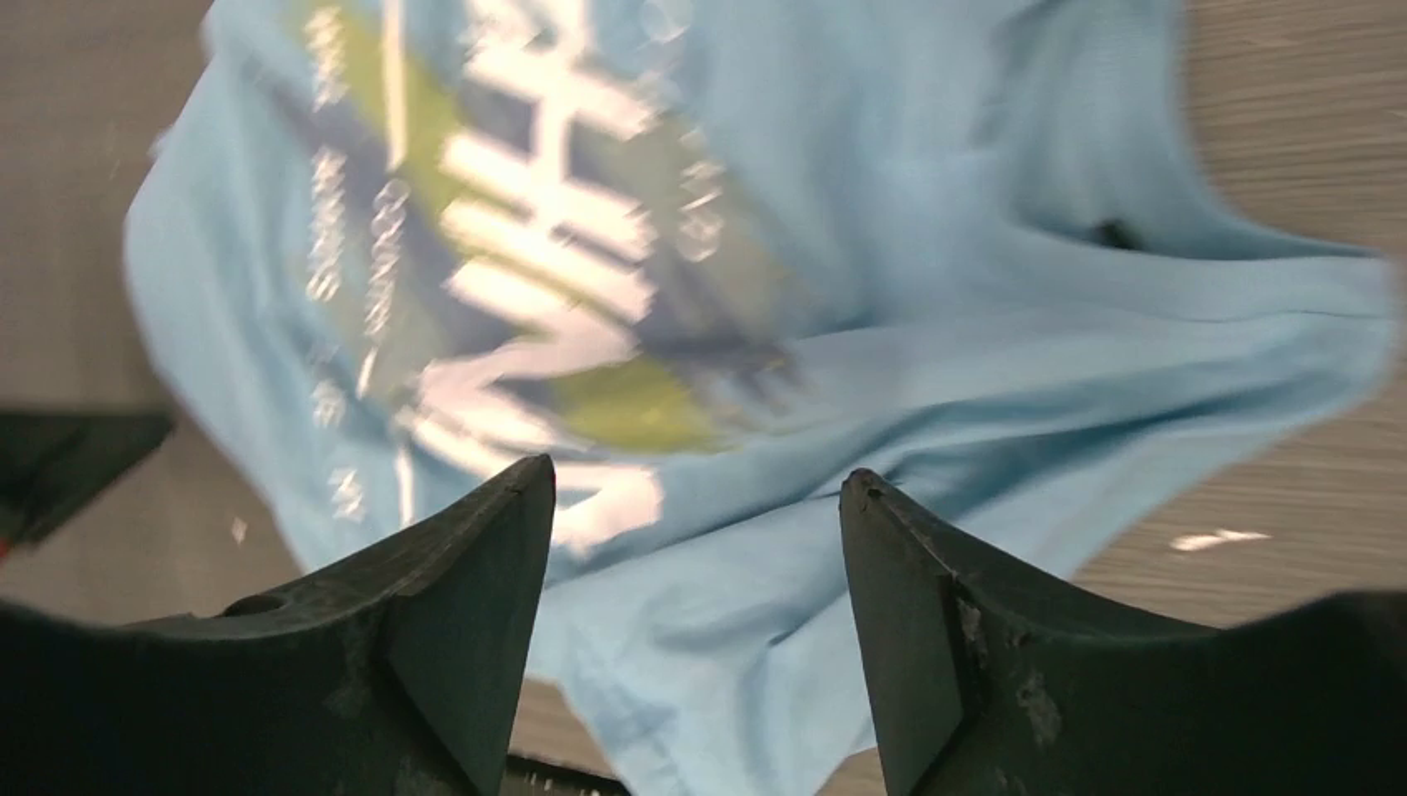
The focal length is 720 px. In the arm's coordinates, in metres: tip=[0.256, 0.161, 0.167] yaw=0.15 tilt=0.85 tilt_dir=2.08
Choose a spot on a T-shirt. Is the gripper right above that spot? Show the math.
T-shirt: at (725, 247)
Spot straight below the gripper: (841, 408)
Gap right in the picture ≈ -0.049 m
Gap up in the picture ≈ 0.065 m
Picture right, in the arm's axes = (cos(yaw), sin(yaw)) = (cos(0.15), sin(0.15)) = (0.989, 0.149)
Picture up, in the arm's axes = (-sin(yaw), cos(yaw)) = (-0.149, 0.989)
Move = gap right · picture right + gap up · picture up = -0.049 · (0.989, 0.149) + 0.065 · (-0.149, 0.989) = (-0.058, 0.057) m
Target = tip + move = (0.256, 0.161) + (-0.058, 0.057) = (0.198, 0.218) m
Length of the move = √((-0.058)² + 0.057²) = 0.081 m
Lined up (within 0.02 m)? 0.081 ≥ 0.02, so no
